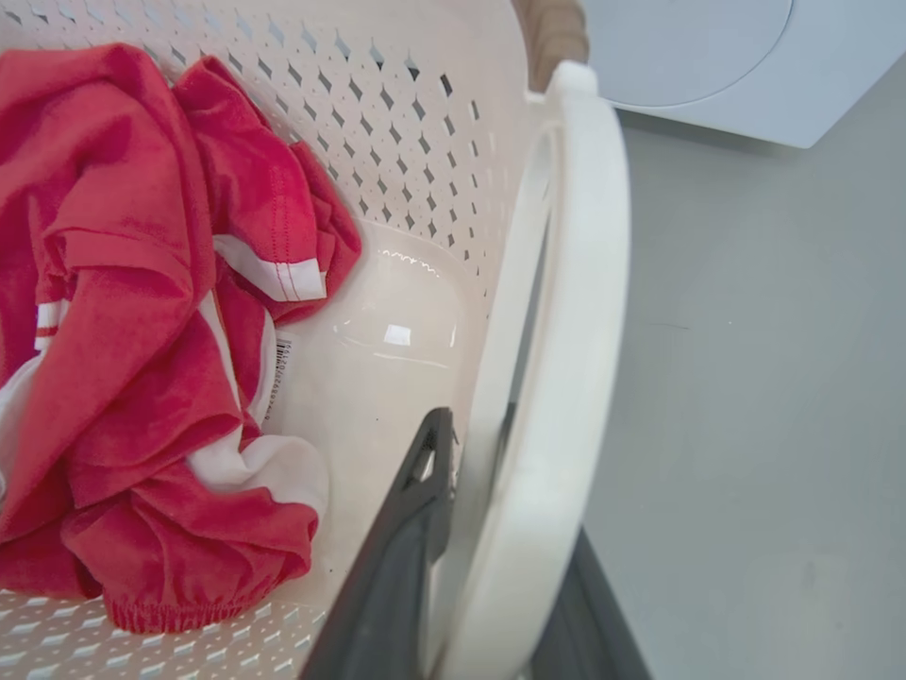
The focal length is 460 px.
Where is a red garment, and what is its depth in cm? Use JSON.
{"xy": [100, 445], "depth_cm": 15.8}
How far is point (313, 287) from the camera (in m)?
0.215
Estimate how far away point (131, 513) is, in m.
0.169
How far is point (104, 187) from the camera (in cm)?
15.4
